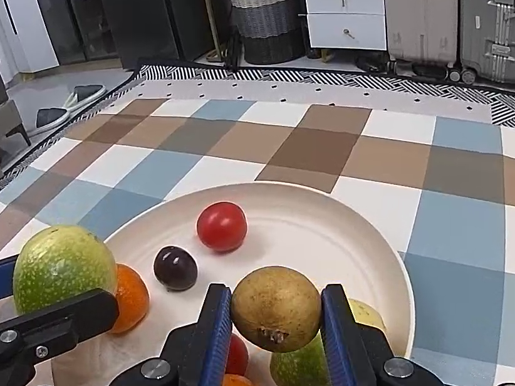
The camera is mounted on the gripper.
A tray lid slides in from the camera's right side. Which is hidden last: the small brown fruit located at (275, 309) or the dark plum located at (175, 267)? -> the dark plum
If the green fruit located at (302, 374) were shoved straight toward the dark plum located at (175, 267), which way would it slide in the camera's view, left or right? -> left
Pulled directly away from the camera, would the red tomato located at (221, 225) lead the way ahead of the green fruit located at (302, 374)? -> yes
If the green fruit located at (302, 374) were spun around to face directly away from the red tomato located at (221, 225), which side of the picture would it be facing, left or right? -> right
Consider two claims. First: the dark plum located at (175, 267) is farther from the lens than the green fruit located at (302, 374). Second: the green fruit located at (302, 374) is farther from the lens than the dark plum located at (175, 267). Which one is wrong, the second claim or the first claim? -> the second claim
